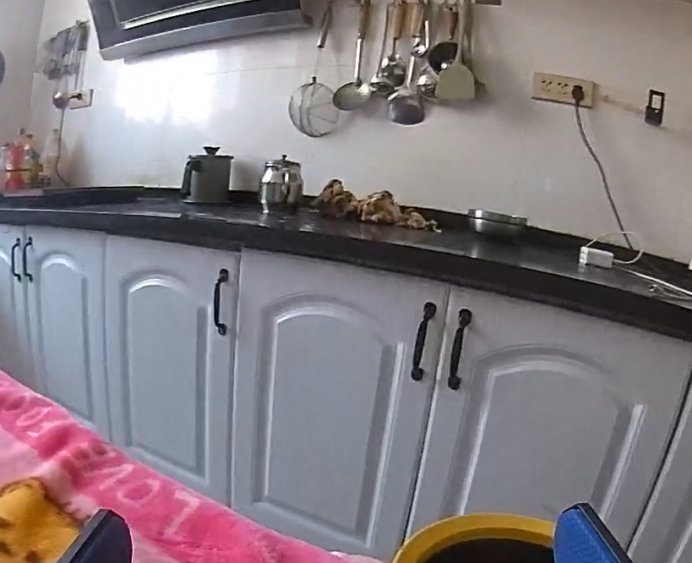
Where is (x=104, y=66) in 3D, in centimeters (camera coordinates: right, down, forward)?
(-96.4, -92.3, 185.0)

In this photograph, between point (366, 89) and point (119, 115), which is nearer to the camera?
point (366, 89)

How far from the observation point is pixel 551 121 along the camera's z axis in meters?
1.20

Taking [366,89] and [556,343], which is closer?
[556,343]

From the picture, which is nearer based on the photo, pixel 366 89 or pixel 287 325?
pixel 287 325

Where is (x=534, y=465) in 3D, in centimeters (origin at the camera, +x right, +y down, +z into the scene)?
(30.5, 28.4, 75.7)

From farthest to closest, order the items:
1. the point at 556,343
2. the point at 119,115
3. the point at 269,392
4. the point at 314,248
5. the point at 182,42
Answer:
the point at 119,115 > the point at 182,42 > the point at 269,392 > the point at 314,248 > the point at 556,343

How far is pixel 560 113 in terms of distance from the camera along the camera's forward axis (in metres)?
1.19

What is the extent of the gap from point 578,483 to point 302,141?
117.6 centimetres

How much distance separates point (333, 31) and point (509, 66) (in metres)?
0.52

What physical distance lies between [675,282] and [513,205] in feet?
1.57

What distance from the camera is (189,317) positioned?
103.1 cm

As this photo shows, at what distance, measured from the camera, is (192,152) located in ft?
5.52

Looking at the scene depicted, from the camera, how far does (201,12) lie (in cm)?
148.8

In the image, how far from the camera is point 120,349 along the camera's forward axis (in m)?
1.15

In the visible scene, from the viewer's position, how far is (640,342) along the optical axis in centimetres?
66.7

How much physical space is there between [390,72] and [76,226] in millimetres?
907

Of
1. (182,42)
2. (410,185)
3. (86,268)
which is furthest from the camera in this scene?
(182,42)

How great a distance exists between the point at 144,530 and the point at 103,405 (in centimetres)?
99.3

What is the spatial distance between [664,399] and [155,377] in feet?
3.31

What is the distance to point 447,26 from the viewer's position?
49.98 inches

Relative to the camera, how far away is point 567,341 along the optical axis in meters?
0.72

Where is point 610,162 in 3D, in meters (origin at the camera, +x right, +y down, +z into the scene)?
(0.643, -0.316, 1.148)
